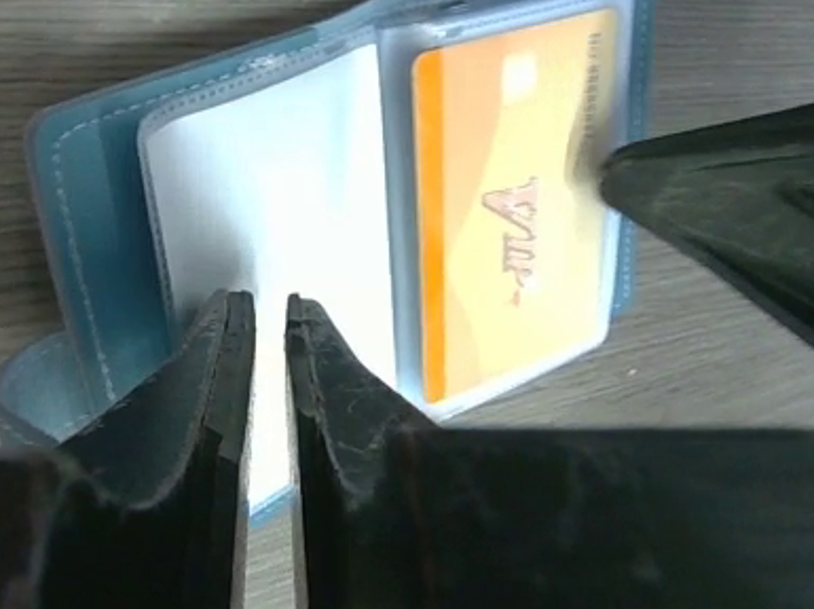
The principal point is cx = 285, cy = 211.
Relative to the point where the closed fingertips meet, find the position of the orange card along the camera axes x right, y up, z backward. Give the answer in cm.

(5.2, 4.1, -2.6)

